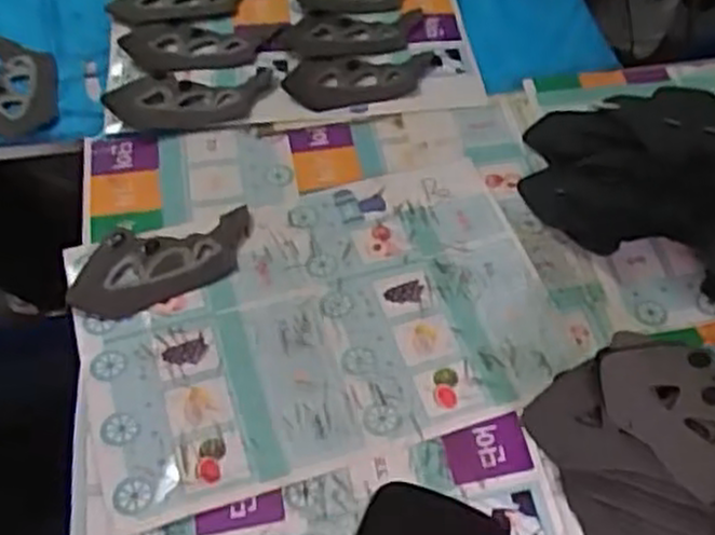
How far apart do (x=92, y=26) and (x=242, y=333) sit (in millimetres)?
635

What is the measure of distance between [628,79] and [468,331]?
0.553 metres

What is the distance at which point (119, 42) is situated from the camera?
130.1 centimetres

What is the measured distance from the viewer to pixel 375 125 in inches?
47.38

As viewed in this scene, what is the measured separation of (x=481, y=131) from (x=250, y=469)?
592 mm

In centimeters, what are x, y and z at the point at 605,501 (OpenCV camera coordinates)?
(24.9, 23.6, 80.8)

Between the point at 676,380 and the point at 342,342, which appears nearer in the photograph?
the point at 676,380

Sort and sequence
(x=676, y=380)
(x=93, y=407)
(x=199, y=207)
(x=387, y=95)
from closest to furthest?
(x=676, y=380)
(x=93, y=407)
(x=199, y=207)
(x=387, y=95)

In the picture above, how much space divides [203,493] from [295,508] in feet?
0.308

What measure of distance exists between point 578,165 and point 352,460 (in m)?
0.477

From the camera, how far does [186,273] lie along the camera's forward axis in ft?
3.412

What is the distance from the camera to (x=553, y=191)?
1082 millimetres

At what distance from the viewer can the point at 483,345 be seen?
960mm

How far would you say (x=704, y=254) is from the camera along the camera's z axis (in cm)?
97.2

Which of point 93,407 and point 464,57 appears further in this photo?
point 464,57

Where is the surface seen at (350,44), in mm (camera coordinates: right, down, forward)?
(-8, -339, 1306)

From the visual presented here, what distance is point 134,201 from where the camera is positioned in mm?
1144

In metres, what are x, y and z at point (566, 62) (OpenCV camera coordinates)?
(0.351, -0.345, 1.393)

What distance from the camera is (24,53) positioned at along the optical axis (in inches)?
51.37

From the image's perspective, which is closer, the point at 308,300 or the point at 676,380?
the point at 676,380

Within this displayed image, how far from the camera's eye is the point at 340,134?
120.1 centimetres

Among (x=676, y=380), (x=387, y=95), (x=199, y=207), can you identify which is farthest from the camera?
(x=387, y=95)

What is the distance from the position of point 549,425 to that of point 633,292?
24.2 cm
